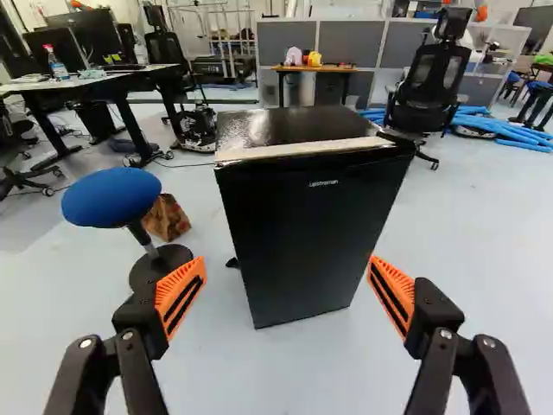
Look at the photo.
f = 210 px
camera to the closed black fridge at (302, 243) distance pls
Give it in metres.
0.588 metres
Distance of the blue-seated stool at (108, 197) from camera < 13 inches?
Nope
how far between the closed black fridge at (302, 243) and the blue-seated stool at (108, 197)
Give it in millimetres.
648 millimetres
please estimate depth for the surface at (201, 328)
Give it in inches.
35.7 inches
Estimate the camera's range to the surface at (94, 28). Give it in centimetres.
149.1 centimetres
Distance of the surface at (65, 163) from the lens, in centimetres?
220.3 centimetres
